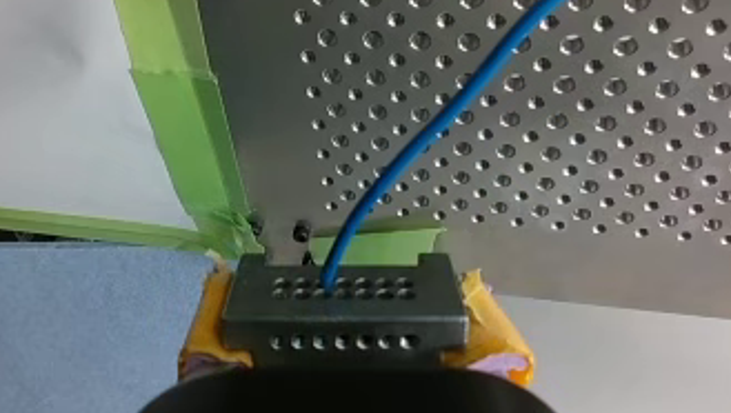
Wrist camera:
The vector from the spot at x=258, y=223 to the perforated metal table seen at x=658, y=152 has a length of 22 centimetres.
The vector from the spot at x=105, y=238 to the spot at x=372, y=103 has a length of 24 centimetres.
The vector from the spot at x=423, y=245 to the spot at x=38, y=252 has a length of 28 centimetres.
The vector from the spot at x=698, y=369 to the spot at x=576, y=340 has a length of 8 centimetres.
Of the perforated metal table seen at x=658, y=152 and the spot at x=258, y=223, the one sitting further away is the spot at x=258, y=223.
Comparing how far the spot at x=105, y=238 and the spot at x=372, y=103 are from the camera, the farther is the spot at x=105, y=238.
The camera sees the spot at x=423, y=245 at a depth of 38 centimetres.
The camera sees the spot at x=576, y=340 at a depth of 46 centimetres.
